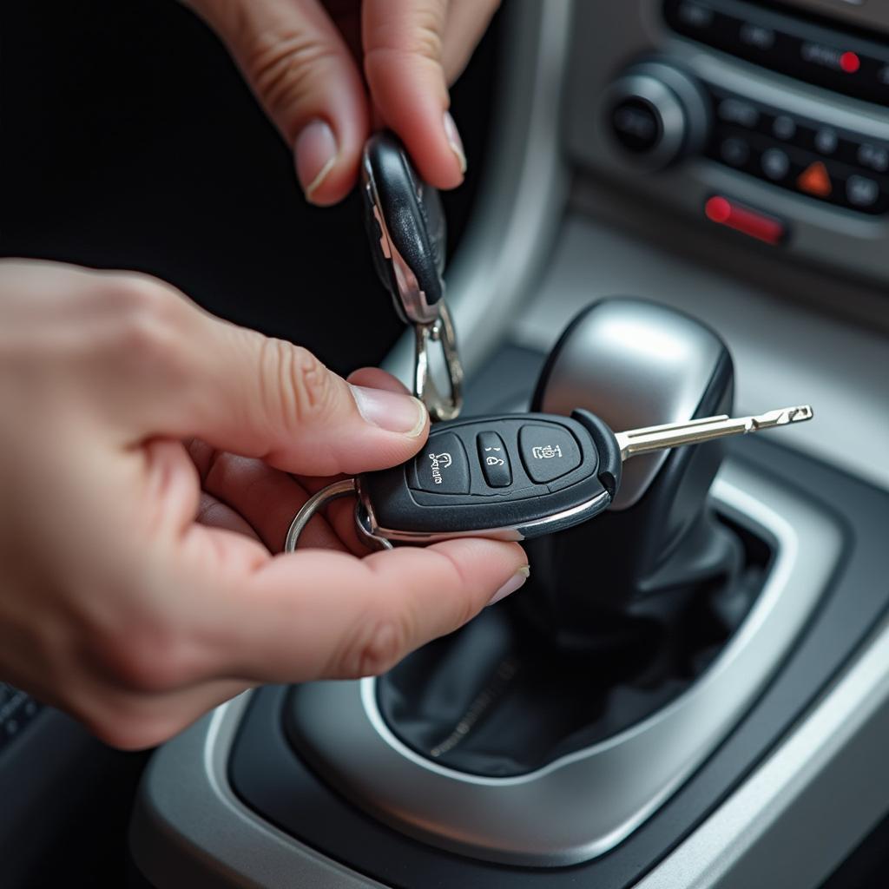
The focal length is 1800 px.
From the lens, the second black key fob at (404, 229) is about 17 inches away.
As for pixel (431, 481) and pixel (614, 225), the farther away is pixel (614, 225).
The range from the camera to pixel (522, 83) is 22 inches.
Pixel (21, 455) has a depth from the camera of 15 inches.
